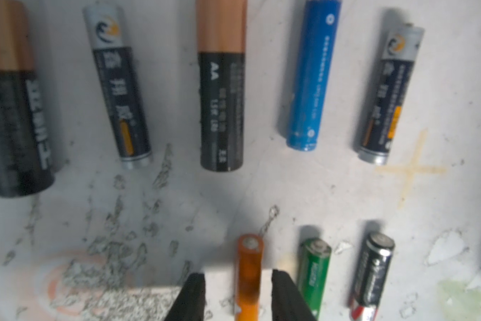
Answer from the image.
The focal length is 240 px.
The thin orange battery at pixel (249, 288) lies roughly 7mm from the fingertips.
